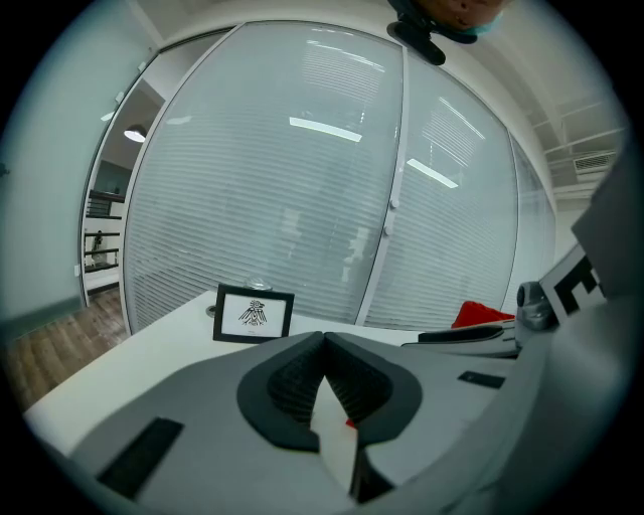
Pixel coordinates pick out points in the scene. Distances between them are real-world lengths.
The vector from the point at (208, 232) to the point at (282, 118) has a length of forty-six centimetres.
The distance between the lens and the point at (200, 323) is twenty-five centimetres.
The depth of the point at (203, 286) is forty-four centimetres.
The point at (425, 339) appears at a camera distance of fourteen centimetres.
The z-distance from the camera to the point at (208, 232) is forty-two centimetres.
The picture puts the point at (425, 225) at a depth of forty-eight centimetres.
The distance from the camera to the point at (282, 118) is forty centimetres.
